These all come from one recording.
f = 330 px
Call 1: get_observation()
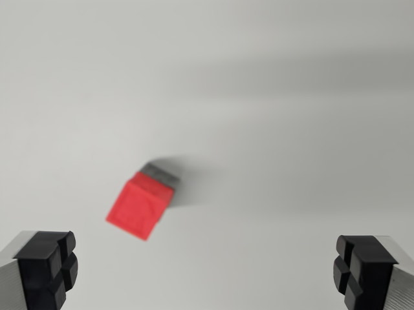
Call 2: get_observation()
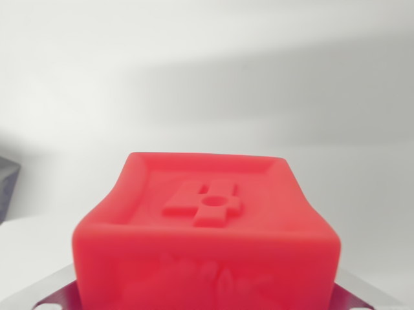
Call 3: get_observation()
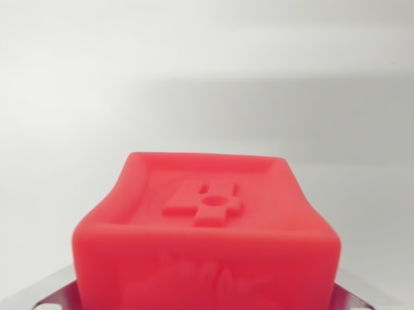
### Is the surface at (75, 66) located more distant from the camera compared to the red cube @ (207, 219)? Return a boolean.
true

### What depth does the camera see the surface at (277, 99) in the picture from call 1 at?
about 45.7 cm

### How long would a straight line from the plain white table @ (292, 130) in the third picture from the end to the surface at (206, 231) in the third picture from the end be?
about 19.5 cm

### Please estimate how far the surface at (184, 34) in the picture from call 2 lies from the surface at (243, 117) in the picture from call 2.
about 7.0 cm

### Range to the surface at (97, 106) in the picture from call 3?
about 22.7 cm

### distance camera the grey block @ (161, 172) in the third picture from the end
about 46.5 cm

